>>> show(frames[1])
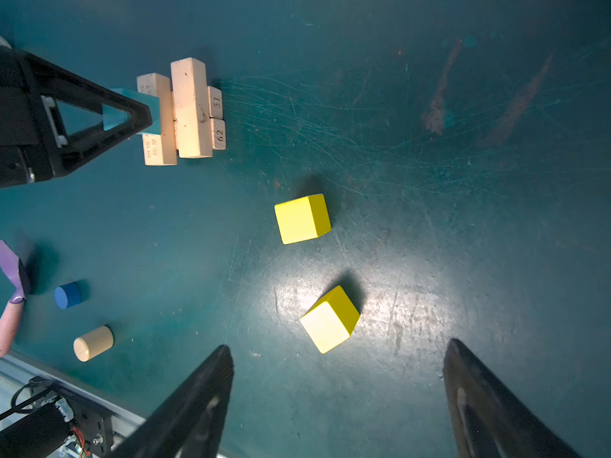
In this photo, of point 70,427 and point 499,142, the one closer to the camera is point 499,142.
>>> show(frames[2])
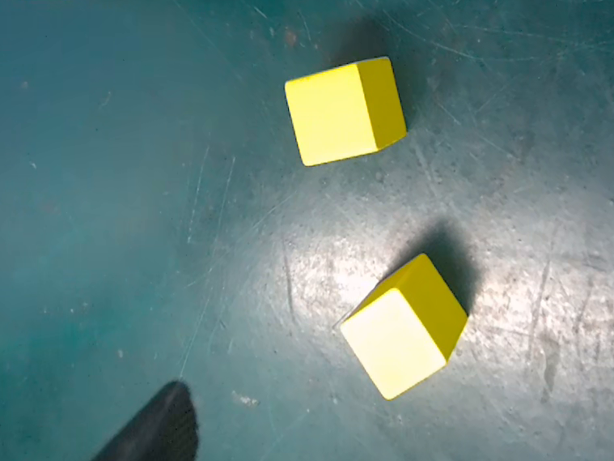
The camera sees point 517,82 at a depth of 18cm.
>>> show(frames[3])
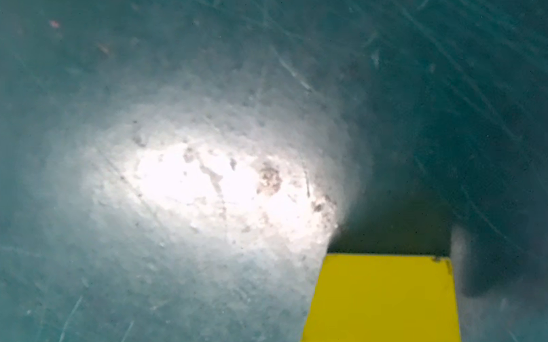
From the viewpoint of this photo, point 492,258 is 10cm away.
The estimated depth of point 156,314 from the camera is 13cm.
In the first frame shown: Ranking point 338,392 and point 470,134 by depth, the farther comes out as point 338,392.
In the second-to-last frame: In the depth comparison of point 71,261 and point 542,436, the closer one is point 542,436.
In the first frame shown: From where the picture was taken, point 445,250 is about 18cm away.
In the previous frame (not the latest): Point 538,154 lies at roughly 18cm from the camera.
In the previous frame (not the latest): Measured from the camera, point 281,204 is 25cm away.
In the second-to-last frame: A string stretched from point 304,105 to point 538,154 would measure 9cm.
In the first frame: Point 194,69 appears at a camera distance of 22cm.
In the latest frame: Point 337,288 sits 10cm from the camera.
